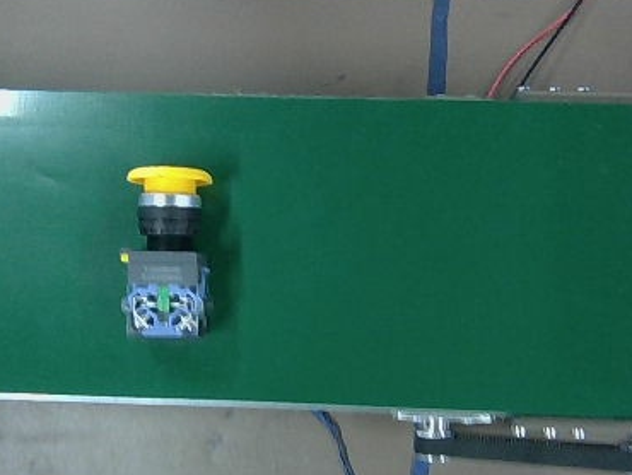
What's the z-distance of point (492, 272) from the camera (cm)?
I'd estimate 38.1 centimeters.

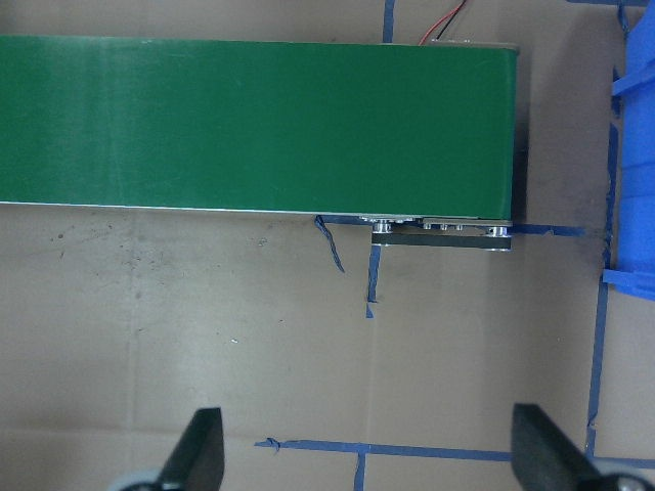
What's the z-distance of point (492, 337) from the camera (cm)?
I'd estimate 49.4 centimeters.

